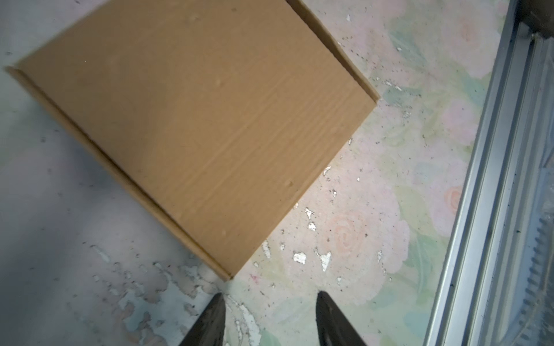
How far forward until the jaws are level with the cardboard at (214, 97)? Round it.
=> ~7 cm
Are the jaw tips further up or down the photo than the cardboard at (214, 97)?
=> down
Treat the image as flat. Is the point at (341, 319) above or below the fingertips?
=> below
